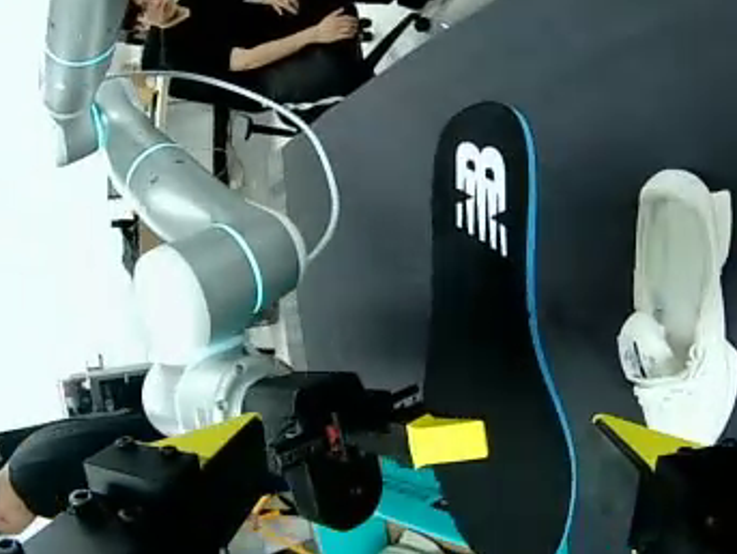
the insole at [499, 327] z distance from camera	210 mm
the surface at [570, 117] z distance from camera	473 mm
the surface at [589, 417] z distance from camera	479 mm
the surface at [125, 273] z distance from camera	2768 mm
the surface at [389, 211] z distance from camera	739 mm
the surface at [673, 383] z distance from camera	269 mm
